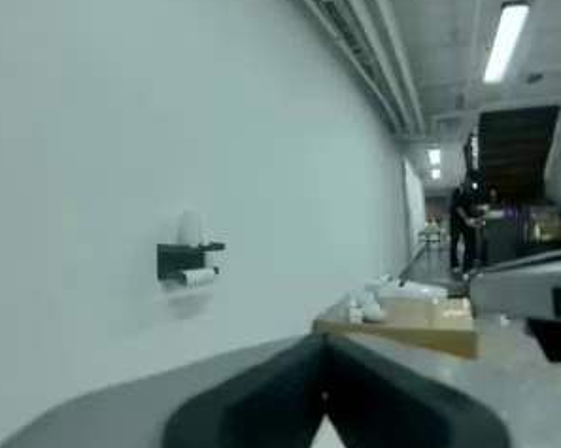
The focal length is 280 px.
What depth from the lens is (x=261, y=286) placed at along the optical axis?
1090 mm

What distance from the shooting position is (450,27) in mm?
1785

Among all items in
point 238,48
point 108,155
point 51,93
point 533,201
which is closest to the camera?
point 51,93

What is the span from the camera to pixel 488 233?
3.023 metres

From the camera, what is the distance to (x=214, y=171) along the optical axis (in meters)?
0.888

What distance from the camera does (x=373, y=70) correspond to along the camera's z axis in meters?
2.189

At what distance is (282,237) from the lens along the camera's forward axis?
1.231m

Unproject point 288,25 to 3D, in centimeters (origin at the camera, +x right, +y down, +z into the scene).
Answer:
(2.1, -103.1, 128.0)

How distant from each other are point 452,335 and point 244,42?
151.6 cm

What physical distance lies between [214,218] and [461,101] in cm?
350.1

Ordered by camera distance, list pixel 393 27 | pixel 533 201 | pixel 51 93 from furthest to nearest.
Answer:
pixel 533 201 → pixel 393 27 → pixel 51 93

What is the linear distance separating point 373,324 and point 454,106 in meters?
3.214

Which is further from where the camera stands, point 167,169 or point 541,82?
point 541,82

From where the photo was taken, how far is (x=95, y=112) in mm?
555

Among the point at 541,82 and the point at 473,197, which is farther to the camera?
the point at 473,197

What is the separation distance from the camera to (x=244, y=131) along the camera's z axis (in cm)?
101.5

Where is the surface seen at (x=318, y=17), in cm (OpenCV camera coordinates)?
(22.9, -137.0, 160.2)

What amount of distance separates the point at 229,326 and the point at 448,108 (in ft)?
12.144

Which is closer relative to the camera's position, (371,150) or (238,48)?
(238,48)

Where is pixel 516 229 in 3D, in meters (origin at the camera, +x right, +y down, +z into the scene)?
(2.868, 0.126, 2.819)

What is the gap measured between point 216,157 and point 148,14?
18.54 inches

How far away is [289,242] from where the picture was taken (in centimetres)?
128.1

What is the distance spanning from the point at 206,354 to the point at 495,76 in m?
2.946
